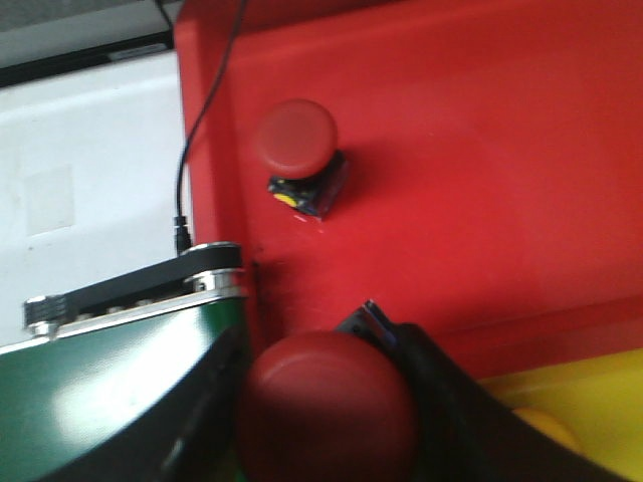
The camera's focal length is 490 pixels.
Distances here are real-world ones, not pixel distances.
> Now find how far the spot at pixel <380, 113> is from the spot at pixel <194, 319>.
Approximately 6.7 inches
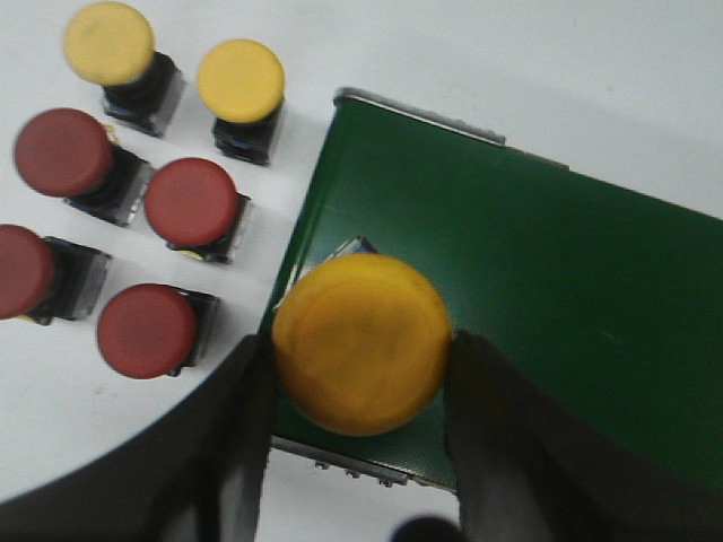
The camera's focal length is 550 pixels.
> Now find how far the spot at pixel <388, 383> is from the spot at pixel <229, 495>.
Approximately 1.7 inches
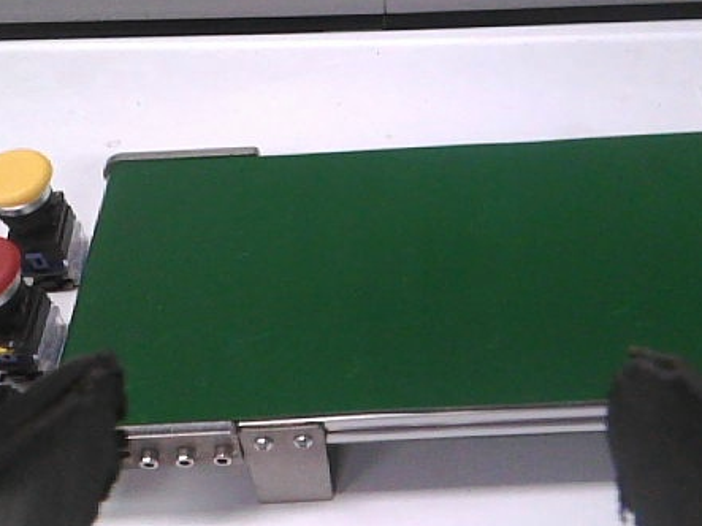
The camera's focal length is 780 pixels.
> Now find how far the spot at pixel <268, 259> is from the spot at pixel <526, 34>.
Approximately 12.5 inches
